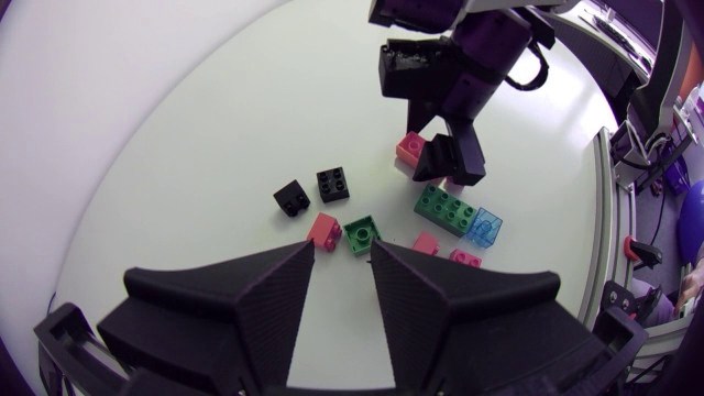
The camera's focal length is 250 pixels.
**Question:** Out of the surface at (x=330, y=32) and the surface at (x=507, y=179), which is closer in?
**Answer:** The surface at (x=507, y=179).

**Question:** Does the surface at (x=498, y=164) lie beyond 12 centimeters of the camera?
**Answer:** Yes.

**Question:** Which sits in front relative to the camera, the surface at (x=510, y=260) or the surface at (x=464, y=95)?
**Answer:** The surface at (x=464, y=95).

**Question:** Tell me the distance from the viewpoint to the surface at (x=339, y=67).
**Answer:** 41.0 centimeters.

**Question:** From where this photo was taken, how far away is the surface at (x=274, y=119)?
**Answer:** 36.9 centimeters.

